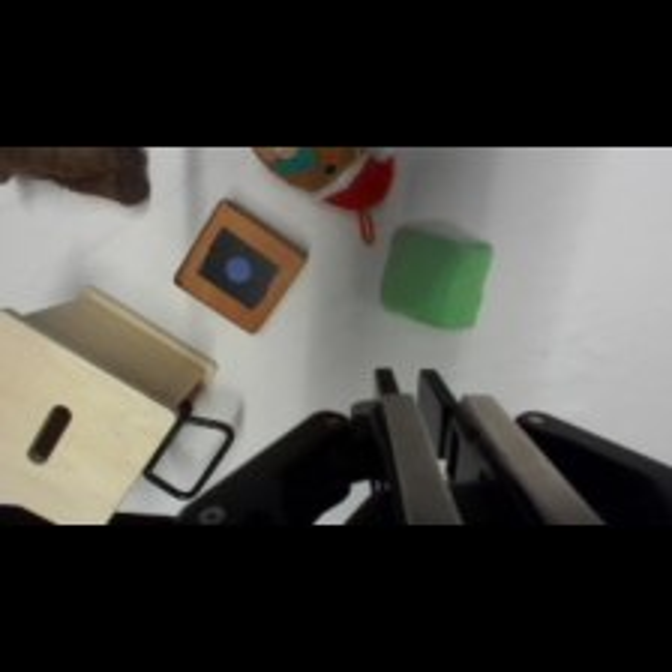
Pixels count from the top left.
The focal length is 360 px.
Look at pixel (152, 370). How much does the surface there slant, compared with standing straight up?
about 3 degrees
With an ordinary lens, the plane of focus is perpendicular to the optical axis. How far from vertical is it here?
about 74 degrees
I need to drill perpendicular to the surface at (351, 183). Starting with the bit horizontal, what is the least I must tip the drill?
about 60 degrees
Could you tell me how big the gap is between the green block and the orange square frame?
about 0.08 metres
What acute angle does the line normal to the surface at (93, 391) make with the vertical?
about 1 degree
